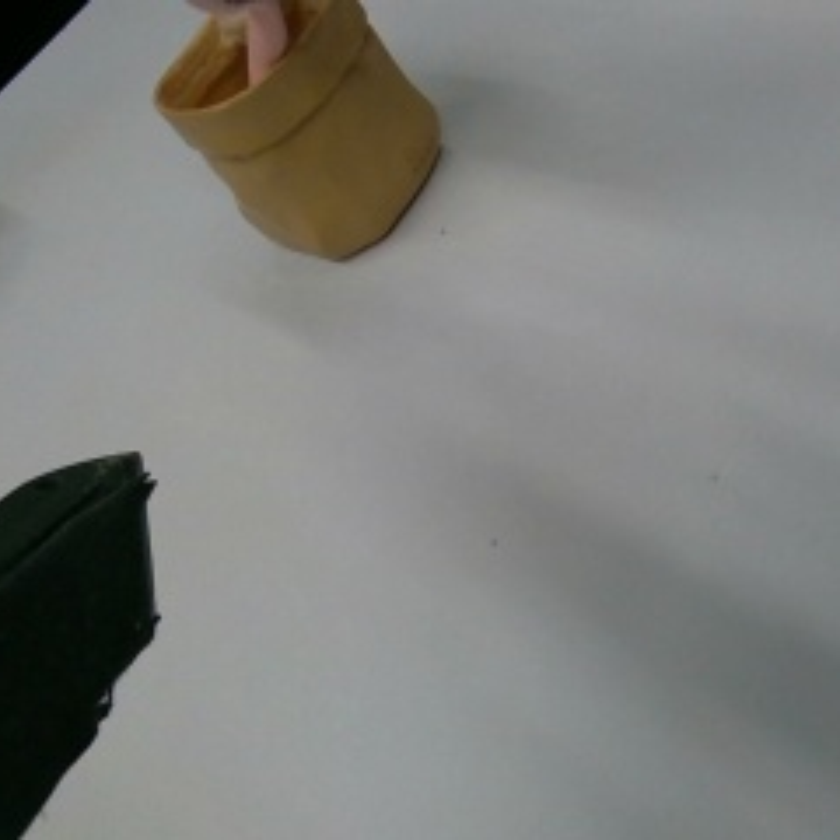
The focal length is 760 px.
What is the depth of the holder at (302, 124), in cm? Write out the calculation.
Actual size ≈ 7.3 cm
Opposite edges: (229, 185), (389, 54)
Apparent size = √((389 − 229)² + (185 − 54)²) = 207 px
Depth = focal length × actual size ÷ apparent size = 760 × 7.3 ÷ 207 = 26.8 cm
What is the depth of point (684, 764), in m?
0.166
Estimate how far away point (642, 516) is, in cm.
19.8
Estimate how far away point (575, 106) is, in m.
0.290
